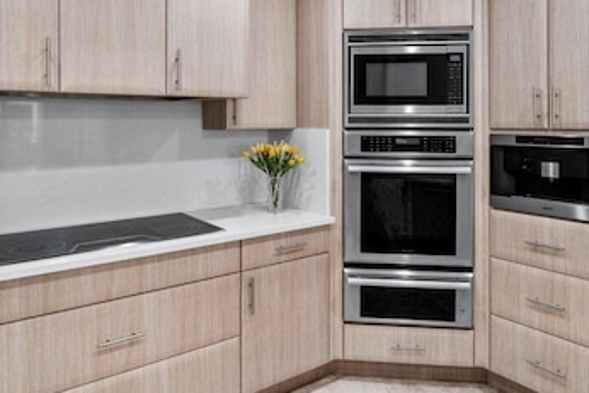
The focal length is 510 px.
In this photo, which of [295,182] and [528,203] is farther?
[295,182]

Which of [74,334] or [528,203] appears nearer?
[74,334]

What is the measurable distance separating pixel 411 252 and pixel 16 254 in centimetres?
186

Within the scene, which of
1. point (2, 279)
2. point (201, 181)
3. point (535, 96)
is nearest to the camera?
point (2, 279)

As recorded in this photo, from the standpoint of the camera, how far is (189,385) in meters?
2.38

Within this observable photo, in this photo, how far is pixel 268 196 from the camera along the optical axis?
3.26 m

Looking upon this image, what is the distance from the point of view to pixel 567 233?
236 cm

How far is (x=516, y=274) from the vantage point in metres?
2.60

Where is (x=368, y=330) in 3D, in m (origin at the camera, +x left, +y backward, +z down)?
(-0.41, -2.87, 0.72)

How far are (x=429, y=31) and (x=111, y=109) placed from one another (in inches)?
67.9

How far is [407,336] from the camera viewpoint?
9.28ft

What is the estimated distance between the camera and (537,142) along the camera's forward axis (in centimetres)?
243

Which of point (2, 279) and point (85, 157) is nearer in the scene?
point (2, 279)

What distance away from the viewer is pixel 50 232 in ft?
8.05

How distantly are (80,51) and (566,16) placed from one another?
2172mm

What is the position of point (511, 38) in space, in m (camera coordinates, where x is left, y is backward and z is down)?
(-1.11, -2.48, -0.81)

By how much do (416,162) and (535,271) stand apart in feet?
2.59

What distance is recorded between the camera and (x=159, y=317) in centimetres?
225

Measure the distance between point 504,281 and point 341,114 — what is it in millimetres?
1223

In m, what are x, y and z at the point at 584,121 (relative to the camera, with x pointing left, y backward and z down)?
(-1.32, -2.23, -0.34)

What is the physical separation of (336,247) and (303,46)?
1.16 meters

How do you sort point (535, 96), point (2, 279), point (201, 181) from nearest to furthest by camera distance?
point (2, 279)
point (535, 96)
point (201, 181)

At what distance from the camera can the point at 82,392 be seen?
6.89 feet
